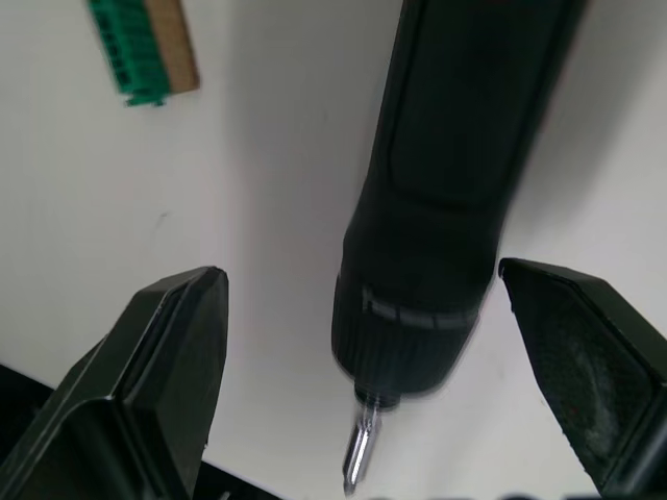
camera-to-spot at (219, 317) distance:
9.3 cm
range the spot at (219, 317) to the spot at (540, 275):
7.1 cm
viewer distance to the spot at (172, 63):
12.8 cm
range to the spot at (561, 55):
8.0 cm
sensor-to-spot at (540, 275) distance:
8.6 cm
the spot at (379, 215) depth from viewpoint:
9.4 cm
